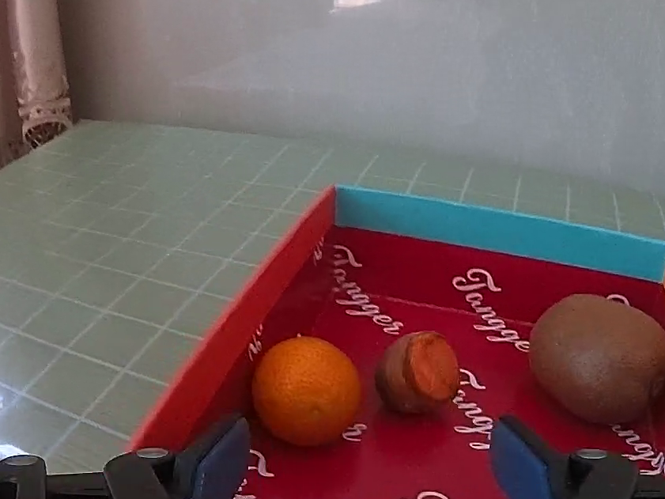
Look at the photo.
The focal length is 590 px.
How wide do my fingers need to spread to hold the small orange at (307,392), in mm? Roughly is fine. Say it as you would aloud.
thirty-eight millimetres
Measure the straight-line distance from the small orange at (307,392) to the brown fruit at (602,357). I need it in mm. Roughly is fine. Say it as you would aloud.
one hundred nine millimetres
